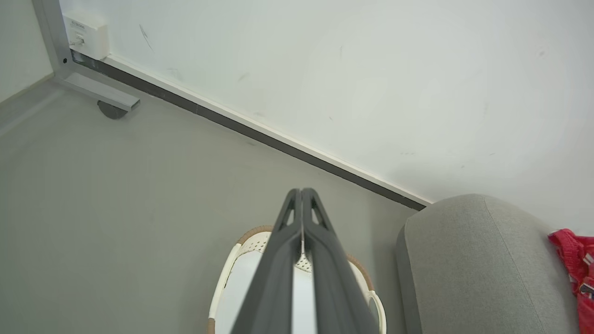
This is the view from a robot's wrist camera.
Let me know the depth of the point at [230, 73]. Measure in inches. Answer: Around 24.9 in.
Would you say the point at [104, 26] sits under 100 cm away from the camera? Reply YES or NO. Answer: YES
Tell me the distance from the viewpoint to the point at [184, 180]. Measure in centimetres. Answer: About 59.0 cm.
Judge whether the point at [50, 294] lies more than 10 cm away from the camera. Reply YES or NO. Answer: YES
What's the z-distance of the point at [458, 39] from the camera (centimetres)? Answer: Roughly 50.0 cm from the viewpoint.
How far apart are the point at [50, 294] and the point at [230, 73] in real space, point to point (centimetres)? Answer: Just about 61.0 cm.
